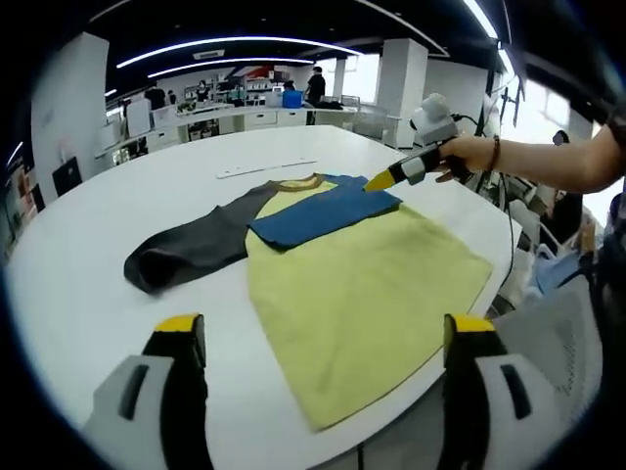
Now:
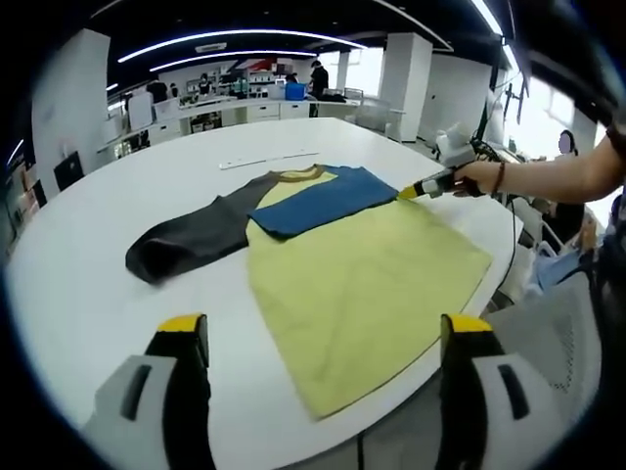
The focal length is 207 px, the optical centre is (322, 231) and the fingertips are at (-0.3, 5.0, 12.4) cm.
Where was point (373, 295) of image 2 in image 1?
[373, 305]
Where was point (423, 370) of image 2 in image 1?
[424, 380]
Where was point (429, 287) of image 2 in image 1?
[429, 296]
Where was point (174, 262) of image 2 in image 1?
[172, 272]
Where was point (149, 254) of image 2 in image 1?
[147, 263]
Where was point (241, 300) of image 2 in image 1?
[240, 311]
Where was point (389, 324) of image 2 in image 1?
[390, 334]
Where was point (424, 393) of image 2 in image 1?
[424, 402]
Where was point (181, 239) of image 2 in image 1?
[179, 249]
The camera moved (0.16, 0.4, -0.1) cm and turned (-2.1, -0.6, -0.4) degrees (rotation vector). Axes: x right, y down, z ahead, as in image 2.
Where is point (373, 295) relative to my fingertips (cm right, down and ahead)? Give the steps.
Same point in image 1: (373, 305)
Lens distortion: small
Corrected for the turn = (373, 305) rotated by (2.1, 0.6, 0.4) degrees = (374, 297)
Parallax in y = 297 - 295 = 2 px, too small to triangulate
Depth by eye ~ 23.0 cm
Right of the camera ~ 5.9 cm
Down from the camera ~ 7.5 cm
Offset = (right, down, depth) - fingertips = (5.9, 7.5, 23.0) - (-0.3, 5.0, 12.4) = (6.2, 2.5, 10.6) cm
Between the fingers? no
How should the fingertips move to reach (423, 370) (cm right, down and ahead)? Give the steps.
Same point in image 1: (424, 380)
Lens distortion: too large to triangulate
Depth by eye ~ 15.7 cm
Right of the camera ~ 10.2 cm
Down from the camera ~ 14.2 cm
Offset = (right, down, depth) - fingertips = (10.2, 14.2, 15.7) - (-0.3, 5.0, 12.4) = (10.5, 9.2, 3.3) cm
Between the fingers? no
